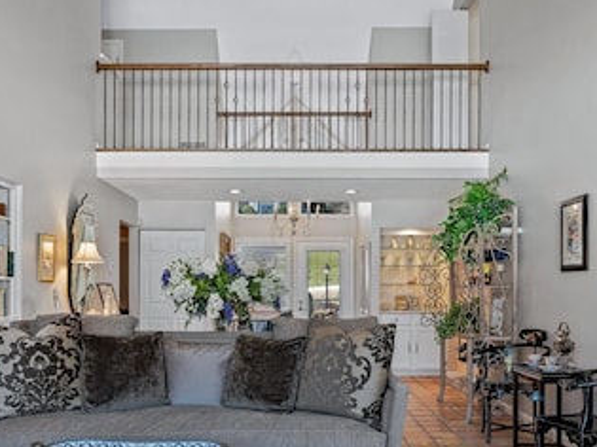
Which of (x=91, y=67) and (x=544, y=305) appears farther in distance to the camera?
(x=91, y=67)

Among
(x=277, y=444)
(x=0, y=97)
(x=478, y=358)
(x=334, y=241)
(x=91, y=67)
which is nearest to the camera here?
(x=277, y=444)

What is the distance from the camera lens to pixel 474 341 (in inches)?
239

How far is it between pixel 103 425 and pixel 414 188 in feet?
18.2

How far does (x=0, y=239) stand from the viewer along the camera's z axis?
509 centimetres

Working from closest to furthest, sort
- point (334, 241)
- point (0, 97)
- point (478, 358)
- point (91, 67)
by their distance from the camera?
point (0, 97)
point (478, 358)
point (91, 67)
point (334, 241)

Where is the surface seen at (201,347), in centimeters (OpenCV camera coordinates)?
(-57, 73, 382)

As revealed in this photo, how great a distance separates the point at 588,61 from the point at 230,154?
345 cm

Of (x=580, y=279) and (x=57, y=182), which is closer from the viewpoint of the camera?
(x=580, y=279)

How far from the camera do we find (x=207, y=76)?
930 centimetres

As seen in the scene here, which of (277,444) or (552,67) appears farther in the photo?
(552,67)

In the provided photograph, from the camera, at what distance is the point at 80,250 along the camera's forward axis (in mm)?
6208

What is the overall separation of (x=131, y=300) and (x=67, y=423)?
6123 mm

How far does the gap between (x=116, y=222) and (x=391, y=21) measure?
5.01 meters

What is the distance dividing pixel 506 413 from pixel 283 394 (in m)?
3.66

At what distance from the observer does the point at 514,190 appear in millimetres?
6470

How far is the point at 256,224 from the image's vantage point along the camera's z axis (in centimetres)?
1066

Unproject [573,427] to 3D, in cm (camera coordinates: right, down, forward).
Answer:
(152, 115, 383)

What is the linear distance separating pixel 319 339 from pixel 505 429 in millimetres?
2369

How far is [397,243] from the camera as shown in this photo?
9670 millimetres

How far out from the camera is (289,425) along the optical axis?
3.25 metres

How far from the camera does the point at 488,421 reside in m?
5.30

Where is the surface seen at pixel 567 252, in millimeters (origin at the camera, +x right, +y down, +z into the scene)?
(1964, 241, 5195)
